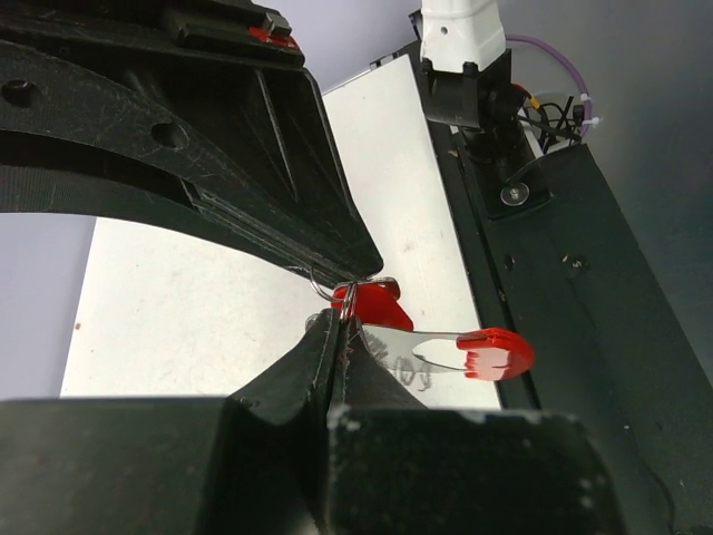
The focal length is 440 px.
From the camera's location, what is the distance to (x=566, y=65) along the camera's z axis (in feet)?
1.730

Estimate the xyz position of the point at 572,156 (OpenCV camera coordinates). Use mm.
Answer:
(242, -129, 483)

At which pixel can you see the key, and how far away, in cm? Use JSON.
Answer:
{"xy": [479, 351], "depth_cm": 17.5}

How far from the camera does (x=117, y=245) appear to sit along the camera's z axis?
0.829 metres

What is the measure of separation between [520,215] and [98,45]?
452 mm

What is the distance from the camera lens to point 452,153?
56.5 cm

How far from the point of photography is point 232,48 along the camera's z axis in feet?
0.456

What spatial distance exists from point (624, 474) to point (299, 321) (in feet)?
1.232

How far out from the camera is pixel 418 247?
52.9 centimetres

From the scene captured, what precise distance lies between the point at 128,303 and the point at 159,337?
118 millimetres

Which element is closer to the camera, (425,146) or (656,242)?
(656,242)

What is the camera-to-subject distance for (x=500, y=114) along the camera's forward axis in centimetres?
43.8

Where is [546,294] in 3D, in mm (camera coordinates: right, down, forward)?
(194, 22, 440)

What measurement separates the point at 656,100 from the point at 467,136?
200 millimetres

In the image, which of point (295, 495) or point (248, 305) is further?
point (248, 305)

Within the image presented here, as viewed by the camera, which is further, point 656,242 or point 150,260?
point 150,260

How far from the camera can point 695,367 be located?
14.25 inches

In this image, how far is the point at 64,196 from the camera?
0.134 metres
